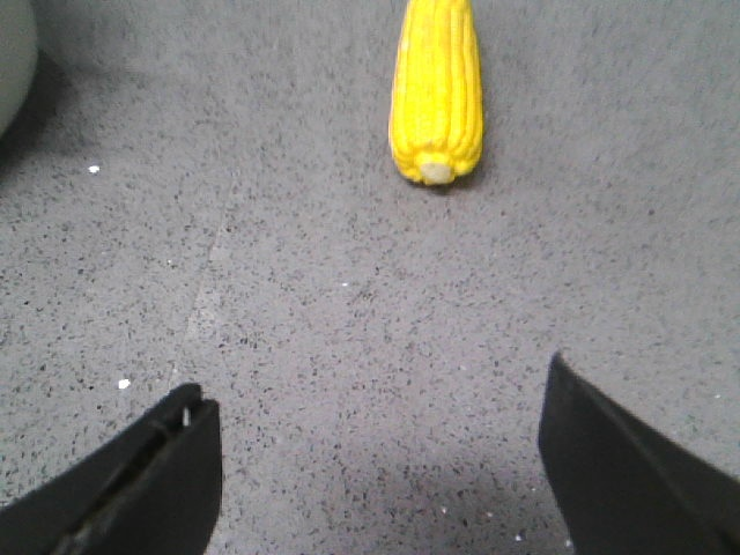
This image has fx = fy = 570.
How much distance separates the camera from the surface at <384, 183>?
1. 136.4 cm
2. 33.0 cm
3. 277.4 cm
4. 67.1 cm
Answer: 2
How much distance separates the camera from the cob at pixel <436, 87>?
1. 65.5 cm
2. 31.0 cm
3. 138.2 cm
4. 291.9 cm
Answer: 2
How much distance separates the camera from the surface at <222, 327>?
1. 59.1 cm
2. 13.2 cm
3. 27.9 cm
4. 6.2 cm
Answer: 3
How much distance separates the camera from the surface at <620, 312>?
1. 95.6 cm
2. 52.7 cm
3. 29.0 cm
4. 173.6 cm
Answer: 3
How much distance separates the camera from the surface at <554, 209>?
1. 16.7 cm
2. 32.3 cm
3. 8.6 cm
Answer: 2
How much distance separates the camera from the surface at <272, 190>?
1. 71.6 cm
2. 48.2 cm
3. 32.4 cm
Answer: 3
